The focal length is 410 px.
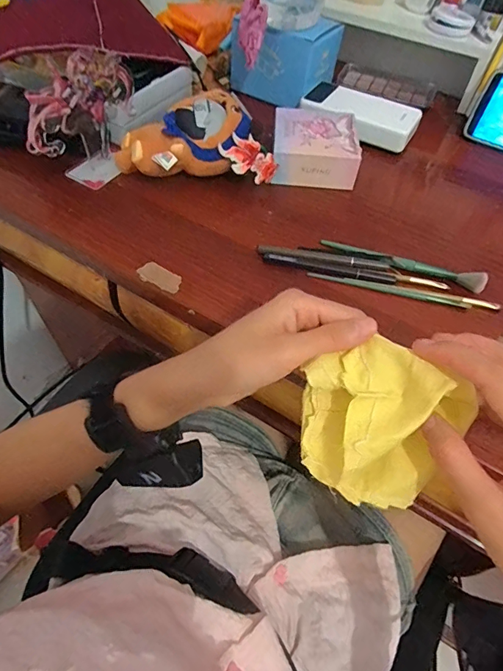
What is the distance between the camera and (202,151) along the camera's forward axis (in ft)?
1.397

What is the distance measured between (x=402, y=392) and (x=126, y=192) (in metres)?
0.364

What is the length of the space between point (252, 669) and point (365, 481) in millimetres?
185

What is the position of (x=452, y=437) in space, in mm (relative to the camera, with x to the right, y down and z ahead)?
(104, 52, 213)

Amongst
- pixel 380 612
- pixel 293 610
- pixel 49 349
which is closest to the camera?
pixel 293 610

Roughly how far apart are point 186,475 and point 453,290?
29.2 centimetres

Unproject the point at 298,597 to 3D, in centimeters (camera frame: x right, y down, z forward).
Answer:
(4.4, 24.6, 38.8)

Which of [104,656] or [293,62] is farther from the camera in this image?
[293,62]

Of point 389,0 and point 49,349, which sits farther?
point 49,349

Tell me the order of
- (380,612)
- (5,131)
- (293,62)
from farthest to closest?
1. (293,62)
2. (5,131)
3. (380,612)

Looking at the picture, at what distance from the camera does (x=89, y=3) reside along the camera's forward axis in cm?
41.2

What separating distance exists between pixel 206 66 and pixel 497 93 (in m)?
0.370

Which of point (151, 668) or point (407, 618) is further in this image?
point (407, 618)

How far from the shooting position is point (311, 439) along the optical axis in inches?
10.38

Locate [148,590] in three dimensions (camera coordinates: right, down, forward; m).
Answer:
(-0.080, 0.198, 0.322)

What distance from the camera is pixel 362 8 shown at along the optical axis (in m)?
0.608

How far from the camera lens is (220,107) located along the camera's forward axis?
1.412 feet

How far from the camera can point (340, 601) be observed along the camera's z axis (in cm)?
38.9

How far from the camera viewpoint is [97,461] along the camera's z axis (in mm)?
327

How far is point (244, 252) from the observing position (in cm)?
40.2

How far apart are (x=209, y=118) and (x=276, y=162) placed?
0.268 ft

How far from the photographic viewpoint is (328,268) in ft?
1.294

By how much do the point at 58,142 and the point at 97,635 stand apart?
40.1 centimetres
